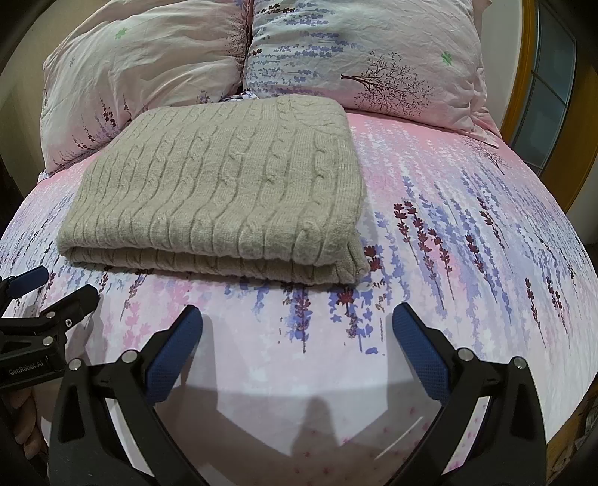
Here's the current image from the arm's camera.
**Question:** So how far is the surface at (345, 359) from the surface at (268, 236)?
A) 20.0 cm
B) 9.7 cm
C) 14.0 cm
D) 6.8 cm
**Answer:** D) 6.8 cm

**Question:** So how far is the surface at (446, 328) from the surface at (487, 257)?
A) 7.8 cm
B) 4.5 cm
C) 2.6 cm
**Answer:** A) 7.8 cm

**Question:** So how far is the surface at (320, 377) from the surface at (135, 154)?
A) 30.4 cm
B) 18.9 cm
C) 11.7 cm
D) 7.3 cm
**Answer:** B) 18.9 cm

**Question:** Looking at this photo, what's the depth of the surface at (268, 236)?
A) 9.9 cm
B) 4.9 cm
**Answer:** A) 9.9 cm

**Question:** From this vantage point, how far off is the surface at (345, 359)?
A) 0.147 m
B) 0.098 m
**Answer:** B) 0.098 m

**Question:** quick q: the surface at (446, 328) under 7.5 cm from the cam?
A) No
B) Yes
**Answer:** A) No

